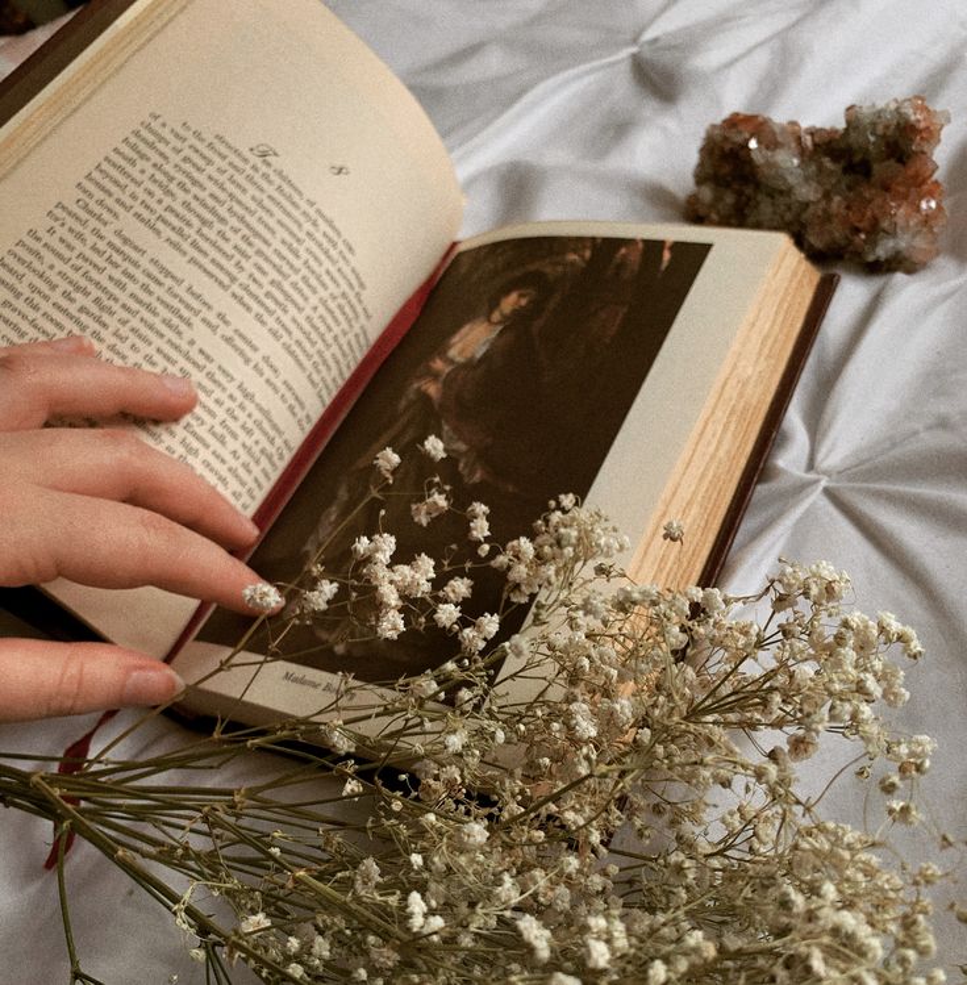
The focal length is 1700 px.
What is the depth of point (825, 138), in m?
0.56
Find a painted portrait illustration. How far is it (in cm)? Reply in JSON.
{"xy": [487, 426], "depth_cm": 48.9}
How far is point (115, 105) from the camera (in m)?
0.50
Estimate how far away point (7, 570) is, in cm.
41.8
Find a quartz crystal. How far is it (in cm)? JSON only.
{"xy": [830, 183], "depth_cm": 55.5}
